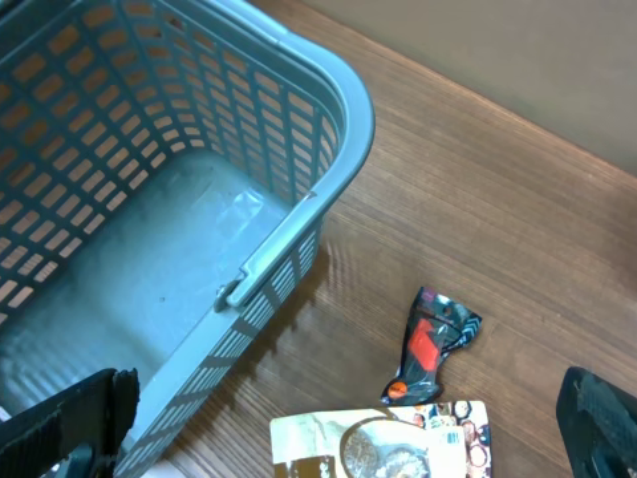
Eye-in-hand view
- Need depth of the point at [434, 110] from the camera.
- Approximately 61.3 cm.
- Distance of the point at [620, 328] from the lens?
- Approximately 49.4 cm.
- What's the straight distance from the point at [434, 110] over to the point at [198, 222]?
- Approximately 36.3 cm.
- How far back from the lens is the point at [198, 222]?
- Approximately 54.8 cm.
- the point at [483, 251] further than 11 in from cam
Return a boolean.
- True
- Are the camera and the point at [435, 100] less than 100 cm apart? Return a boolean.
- True
